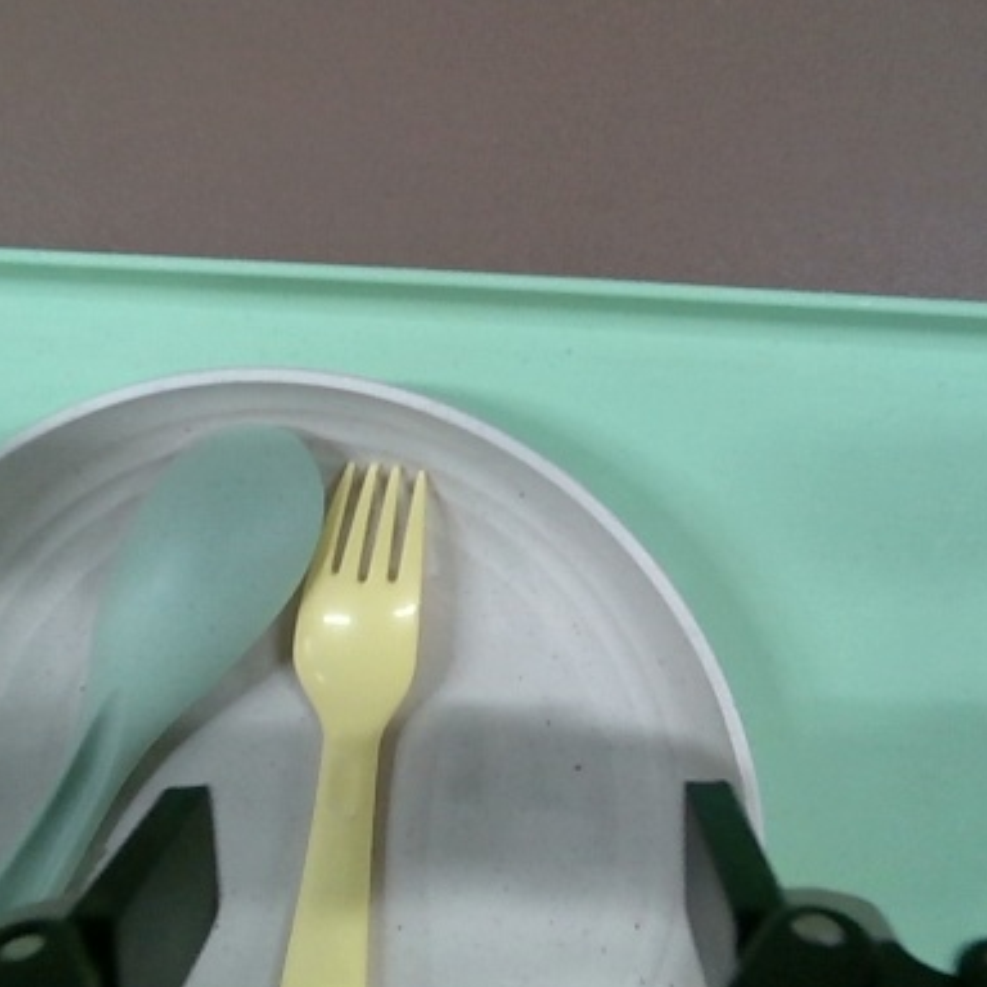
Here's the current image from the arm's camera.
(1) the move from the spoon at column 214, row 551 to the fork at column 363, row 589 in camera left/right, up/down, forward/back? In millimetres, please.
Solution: right by 27 mm, down by 9 mm and forward by 11 mm
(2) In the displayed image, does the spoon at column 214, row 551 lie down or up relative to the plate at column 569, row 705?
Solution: up
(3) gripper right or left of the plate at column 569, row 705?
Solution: left
